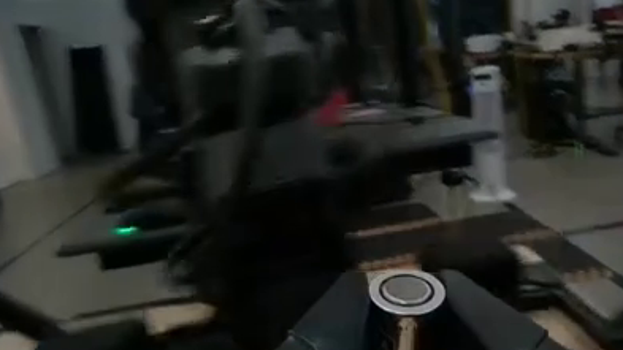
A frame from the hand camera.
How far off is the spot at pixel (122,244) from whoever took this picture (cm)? 86.9 centimetres
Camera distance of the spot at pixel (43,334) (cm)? 54.4 centimetres
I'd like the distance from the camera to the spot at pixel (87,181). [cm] 545.4 centimetres
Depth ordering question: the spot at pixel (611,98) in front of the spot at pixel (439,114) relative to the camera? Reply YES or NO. NO
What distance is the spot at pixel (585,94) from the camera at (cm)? 477.6 centimetres
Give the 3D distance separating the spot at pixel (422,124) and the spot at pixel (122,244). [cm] 59.7 centimetres
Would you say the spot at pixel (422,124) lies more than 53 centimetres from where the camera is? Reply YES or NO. YES
